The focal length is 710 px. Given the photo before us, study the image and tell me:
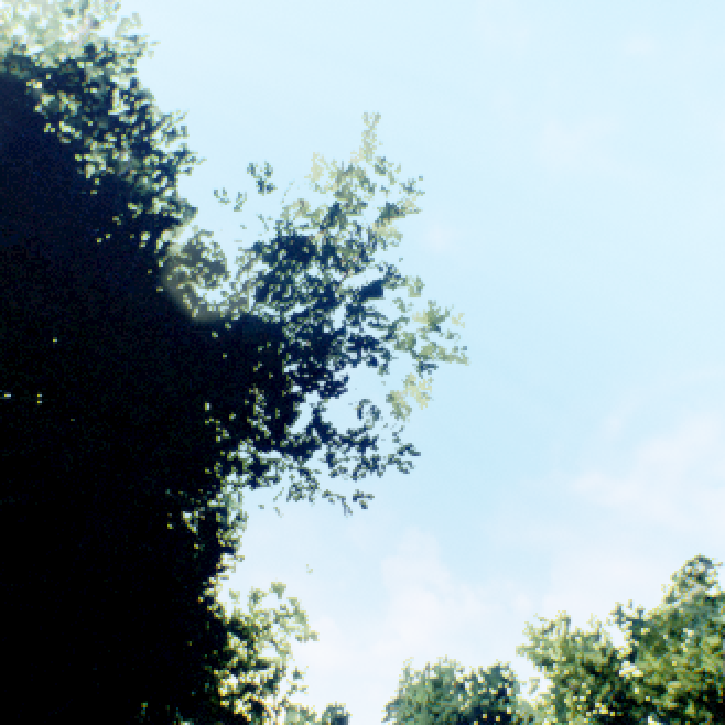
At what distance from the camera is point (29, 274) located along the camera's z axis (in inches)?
826

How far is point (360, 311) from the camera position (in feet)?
65.6

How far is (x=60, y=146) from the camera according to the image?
909 inches

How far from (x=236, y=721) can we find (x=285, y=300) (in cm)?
5127

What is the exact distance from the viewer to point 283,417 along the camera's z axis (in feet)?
79.7

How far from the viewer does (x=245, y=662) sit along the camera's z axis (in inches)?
2309

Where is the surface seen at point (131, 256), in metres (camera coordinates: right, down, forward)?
(-9.72, -4.40, 29.56)

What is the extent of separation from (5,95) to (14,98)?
4.01 feet

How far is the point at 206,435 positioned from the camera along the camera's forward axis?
18828mm

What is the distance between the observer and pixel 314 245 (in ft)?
69.5

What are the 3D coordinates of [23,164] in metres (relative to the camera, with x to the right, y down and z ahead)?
(-10.78, -6.26, 22.45)

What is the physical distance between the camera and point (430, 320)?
86.8ft

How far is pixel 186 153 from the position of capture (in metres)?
26.1

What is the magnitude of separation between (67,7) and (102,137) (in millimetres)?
6388

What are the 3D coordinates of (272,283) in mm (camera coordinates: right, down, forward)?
(-2688, -2317, 20783)
